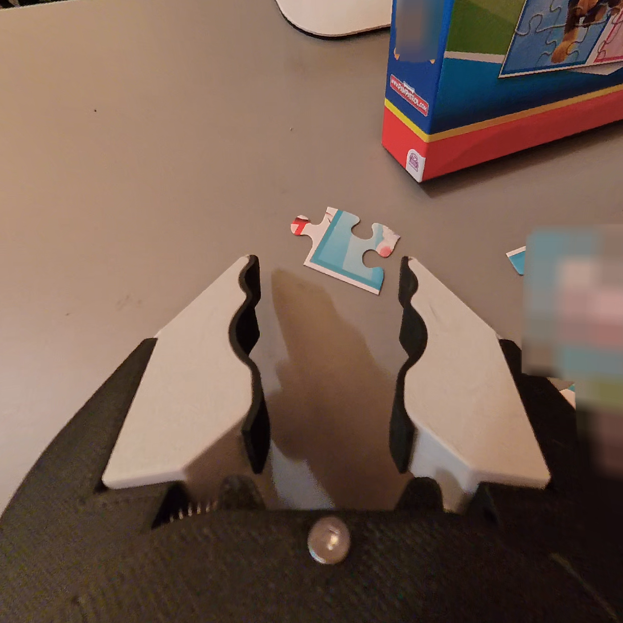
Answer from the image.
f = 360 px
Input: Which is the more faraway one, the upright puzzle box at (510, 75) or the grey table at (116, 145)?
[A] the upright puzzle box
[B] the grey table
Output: B
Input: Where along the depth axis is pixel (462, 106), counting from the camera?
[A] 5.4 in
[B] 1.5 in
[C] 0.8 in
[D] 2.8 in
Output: A
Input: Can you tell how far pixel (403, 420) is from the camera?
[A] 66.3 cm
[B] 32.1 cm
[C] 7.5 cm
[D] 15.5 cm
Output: C
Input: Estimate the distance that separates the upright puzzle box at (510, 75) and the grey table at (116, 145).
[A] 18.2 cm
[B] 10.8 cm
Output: A
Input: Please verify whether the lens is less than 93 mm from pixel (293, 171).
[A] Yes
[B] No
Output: B
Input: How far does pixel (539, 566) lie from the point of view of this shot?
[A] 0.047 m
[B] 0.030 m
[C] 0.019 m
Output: A
